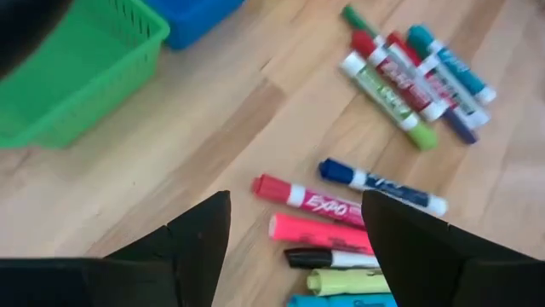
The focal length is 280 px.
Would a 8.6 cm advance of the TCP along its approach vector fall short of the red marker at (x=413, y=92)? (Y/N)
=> Y
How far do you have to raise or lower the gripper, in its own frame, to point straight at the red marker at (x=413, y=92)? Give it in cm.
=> up 2.1 cm
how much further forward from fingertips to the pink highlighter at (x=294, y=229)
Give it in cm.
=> roughly 7.5 cm
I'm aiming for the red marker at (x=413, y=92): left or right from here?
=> right
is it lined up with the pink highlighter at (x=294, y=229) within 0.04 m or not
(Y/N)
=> N
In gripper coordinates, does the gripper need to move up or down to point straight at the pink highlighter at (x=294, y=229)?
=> down
